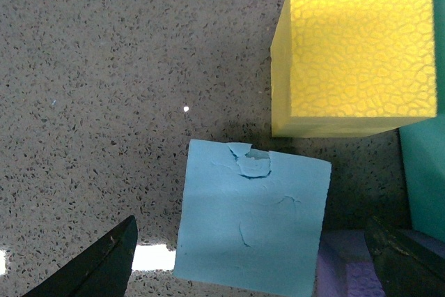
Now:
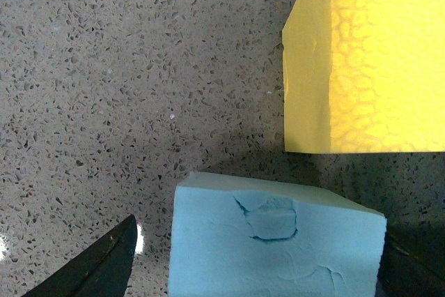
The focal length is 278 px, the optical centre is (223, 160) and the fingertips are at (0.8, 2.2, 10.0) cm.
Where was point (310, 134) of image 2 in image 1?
[282, 111]
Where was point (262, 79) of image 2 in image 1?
[255, 82]
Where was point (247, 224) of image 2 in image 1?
[237, 166]
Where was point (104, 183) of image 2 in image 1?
[131, 158]
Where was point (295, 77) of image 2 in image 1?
[276, 77]
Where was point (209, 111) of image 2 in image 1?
[214, 106]
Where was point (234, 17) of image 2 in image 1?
[234, 37]
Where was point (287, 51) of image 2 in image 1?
[273, 61]
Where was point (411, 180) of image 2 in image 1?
[372, 161]
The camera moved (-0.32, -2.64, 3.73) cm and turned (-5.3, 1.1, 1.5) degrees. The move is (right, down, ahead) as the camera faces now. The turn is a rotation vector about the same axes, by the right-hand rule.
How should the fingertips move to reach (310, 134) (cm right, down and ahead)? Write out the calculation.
Match in image 1: (282, 111)
Lens distortion: small
With the camera's turn undone = (282, 111) rotated by (5.3, -1.1, -1.5) degrees = (276, 83)
Shift in y = 83 − 134 = -51 px
Pixels from centre = 83 − 160 = -77 px
Depth = (focal length × move down − pixels from centre × move ahead) / shift = (278 × (-2.64) − (-77) × 3.73) / (-51) = (-733.92 − (-287.21)) / (-51) = -446.71 / (-51) = 8.8 cm
Right of the camera = (x − centre x) × depth / focal length = (310 − 223) × 8.8 / 278 = 2.8 cm
Down from the camera = (y − centre y) × depth / focal length = (134 − 160) × 8.8 / 278 = -0.8 cm
Offset = (right, down, depth) − fingertips = (2.8, -0.8, 8.8) − (0.8, 2.2, 10.0) = (2.0, -3.0, -1.2) cm
Between the fingers? no
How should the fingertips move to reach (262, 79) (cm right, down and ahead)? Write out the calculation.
Match in image 1: (255, 82)
Lens distortion: small
With the camera's turn undone = (255, 82) rotated by (5.3, -1.1, -1.5) degrees = (248, 53)
Shift in y = 53 − 79 = -26 px
Pixels from centre = 53 − 160 = -107 px
Depth = (focal length × move down − pixels from centre × move ahead) / shift = (278 × (-2.64) − (-107) × 3.73) / (-26) = (-733.92 − (-399.11)) / (-26) = -334.81 / (-26) = 12.9 cm
Right of the camera = (x − centre x) × depth / focal length = (262 − 223) × 12.9 / 278 = 1.8 cm
Down from the camera = (y − centre y) × depth / focal length = (79 − 160) × 12.9 / 278 = -3.8 cm
Offset = (right, down, depth) − fingertips = (1.8, -3.8, 12.9) − (0.8, 2.2, 10.0) = (1.0, -6.0, 2.9) cm
Between the fingers? no
